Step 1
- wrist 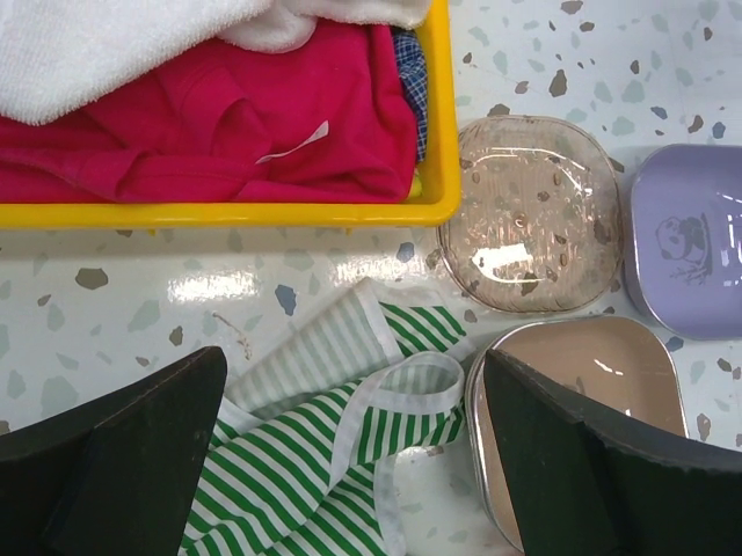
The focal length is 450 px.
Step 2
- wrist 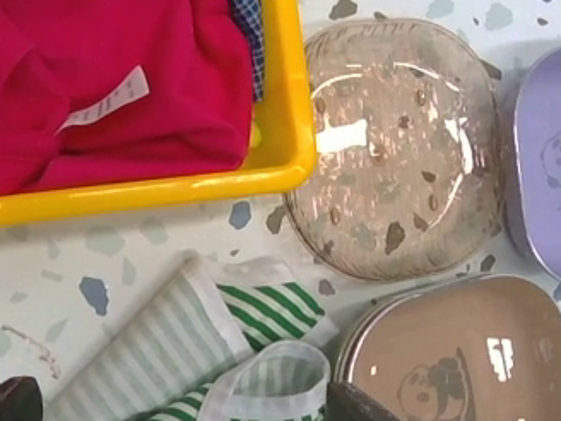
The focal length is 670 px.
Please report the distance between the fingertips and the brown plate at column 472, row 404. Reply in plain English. About 297 mm from the brown plate at column 472, row 404.
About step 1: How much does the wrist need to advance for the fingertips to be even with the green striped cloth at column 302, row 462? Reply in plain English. 11 mm ahead.
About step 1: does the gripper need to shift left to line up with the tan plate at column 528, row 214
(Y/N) N
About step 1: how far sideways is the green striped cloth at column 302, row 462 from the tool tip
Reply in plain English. 34 mm to the left, more or less.
